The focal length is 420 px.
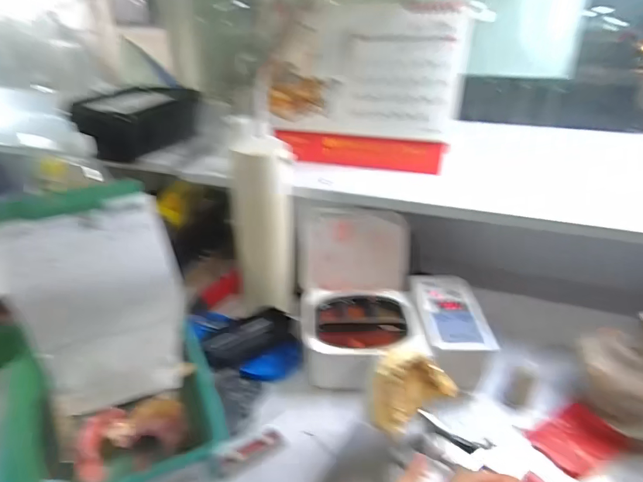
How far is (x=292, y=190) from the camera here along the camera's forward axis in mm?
510

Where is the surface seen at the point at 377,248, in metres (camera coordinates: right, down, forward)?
(0.068, 0.010, 0.529)

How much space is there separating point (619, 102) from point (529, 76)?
126 millimetres

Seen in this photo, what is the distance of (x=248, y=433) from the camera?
397 millimetres

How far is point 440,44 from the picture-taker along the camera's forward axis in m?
0.49

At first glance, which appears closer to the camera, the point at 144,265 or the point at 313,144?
the point at 144,265

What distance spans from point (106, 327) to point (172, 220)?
201mm

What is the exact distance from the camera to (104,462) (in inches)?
14.03

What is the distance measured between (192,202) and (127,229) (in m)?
0.24

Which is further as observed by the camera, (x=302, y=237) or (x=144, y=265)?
(x=302, y=237)

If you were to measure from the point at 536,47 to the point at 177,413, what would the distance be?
0.61 meters

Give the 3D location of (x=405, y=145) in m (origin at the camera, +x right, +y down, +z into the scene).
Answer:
(0.108, -0.125, 0.561)

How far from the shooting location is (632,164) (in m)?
0.58

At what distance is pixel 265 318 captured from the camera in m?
0.52

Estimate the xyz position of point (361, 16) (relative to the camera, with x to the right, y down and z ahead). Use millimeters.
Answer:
(47, -267, 507)

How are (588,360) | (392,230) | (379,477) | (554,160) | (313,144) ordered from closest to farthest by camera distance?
(379,477)
(588,360)
(392,230)
(313,144)
(554,160)

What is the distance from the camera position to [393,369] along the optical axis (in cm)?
35.1

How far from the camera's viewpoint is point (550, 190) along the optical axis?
0.70m

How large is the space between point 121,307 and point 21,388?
11.1 cm

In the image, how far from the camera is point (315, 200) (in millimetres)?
521

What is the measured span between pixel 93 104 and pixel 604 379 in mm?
713

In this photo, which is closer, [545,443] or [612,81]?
[545,443]

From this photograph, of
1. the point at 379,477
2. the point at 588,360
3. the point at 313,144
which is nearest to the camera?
the point at 379,477
